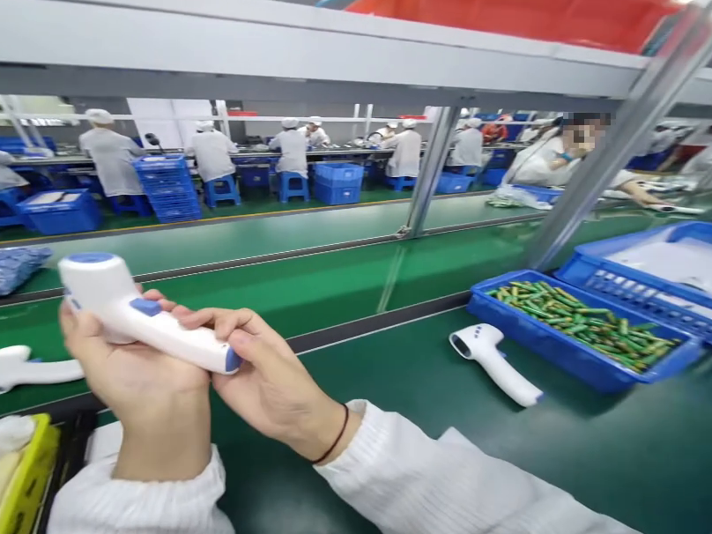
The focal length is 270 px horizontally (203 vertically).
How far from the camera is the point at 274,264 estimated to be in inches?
24.86

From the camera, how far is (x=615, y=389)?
0.440 meters

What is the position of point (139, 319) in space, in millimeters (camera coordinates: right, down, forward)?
(-155, 51, 174)

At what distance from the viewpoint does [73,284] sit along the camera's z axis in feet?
0.518

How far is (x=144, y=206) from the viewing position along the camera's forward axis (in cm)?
285.4

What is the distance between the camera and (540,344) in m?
0.491

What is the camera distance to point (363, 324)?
1.704 ft

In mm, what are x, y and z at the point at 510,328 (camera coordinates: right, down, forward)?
(250, 135, 519)

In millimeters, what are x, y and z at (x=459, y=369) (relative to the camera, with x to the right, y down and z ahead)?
(154, 210, 470)

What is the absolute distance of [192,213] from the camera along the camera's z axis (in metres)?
2.979

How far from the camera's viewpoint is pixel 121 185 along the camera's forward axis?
292.9 cm

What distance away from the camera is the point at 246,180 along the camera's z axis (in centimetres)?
447.0
